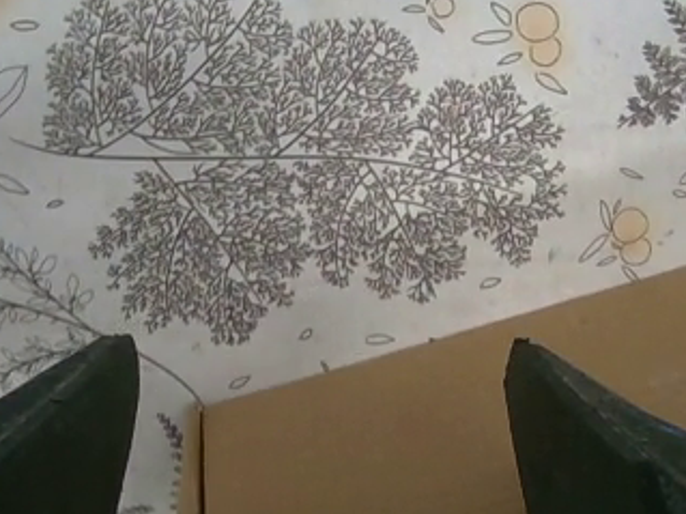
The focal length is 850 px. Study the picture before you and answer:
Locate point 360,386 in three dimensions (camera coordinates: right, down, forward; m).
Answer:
(0.004, 0.032, 0.208)

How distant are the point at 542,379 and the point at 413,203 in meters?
0.095

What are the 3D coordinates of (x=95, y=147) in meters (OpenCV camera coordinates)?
(-0.059, -0.026, 0.201)

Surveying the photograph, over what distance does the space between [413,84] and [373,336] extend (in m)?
0.066

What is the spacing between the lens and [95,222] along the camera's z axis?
0.205 m

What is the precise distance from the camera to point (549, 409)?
0.124m

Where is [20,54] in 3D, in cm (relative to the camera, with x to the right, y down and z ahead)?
(-7.5, -4.7, 19.4)

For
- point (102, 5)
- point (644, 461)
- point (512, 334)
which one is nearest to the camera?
point (644, 461)

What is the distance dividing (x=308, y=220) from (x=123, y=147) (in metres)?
0.049

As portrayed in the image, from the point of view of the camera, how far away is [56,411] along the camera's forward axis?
0.353 feet

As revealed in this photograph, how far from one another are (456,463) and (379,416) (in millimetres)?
32

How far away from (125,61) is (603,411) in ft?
0.460

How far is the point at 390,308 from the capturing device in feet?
0.727

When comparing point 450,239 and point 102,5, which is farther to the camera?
point 450,239

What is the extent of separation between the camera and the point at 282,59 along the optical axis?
0.203 meters

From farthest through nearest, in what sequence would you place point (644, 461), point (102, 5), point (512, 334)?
1. point (512, 334)
2. point (102, 5)
3. point (644, 461)

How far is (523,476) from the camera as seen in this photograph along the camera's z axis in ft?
0.461

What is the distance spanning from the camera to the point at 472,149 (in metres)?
0.215

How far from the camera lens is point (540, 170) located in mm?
220

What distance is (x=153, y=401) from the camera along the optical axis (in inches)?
8.56

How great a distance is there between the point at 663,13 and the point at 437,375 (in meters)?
0.108

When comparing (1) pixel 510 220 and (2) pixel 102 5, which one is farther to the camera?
(1) pixel 510 220
